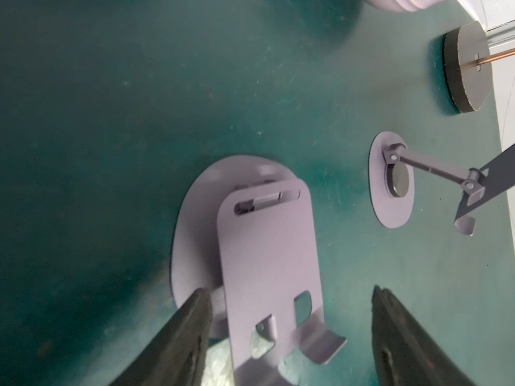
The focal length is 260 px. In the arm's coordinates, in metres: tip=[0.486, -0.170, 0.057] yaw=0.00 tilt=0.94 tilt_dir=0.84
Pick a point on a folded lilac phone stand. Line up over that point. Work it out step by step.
Folded lilac phone stand: pixel (268, 254)
Spot straight below the gripper: (252, 288)
Gap right in the picture ≈ 0.010 m
Gap up in the picture ≈ 0.013 m
Picture right, in the arm's axes = (cos(yaw), sin(yaw)) = (cos(0.00), sin(0.00)) = (1.000, 0.000)
Picture up, in the arm's axes = (-sin(yaw), cos(yaw)) = (0.000, 1.000)
Move = gap right * picture right + gap up * picture up = 0.010 * (1.000, 0.000) + 0.013 * (0.000, 1.000) = (0.010, 0.013) m
New position = tip + move = (0.486, -0.170) + (0.010, 0.013) = (0.496, -0.157) m
Length of the move = sqrt(0.010^2 + 0.013^2) = 0.016 m
Lined up already (within 0.02 m)? 0.016 < 0.02, so yes
